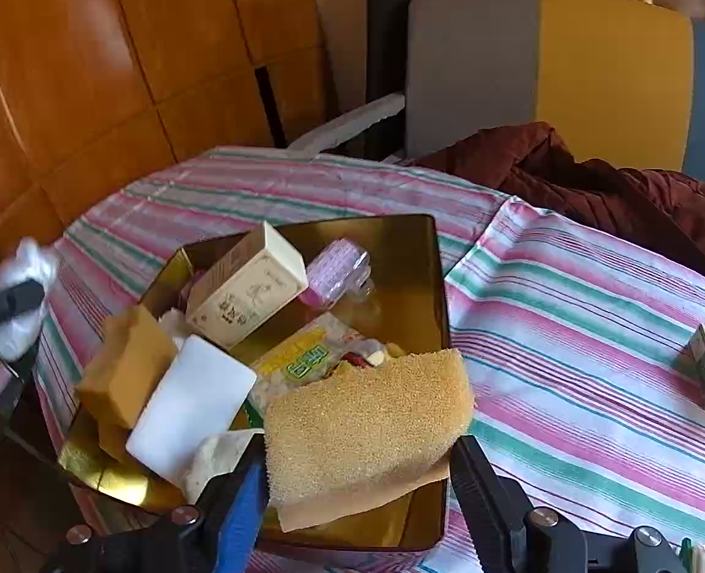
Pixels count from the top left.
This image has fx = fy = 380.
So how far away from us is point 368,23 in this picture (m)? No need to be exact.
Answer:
It's roughly 1.02 meters from the lens.
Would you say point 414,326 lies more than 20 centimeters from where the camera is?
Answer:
Yep
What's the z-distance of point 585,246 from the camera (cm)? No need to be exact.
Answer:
36 centimeters, roughly.
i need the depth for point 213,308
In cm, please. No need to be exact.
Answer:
Somewhere near 30 centimeters.
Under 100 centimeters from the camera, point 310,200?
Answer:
Yep
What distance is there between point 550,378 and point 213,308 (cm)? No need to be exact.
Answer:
~27 centimeters
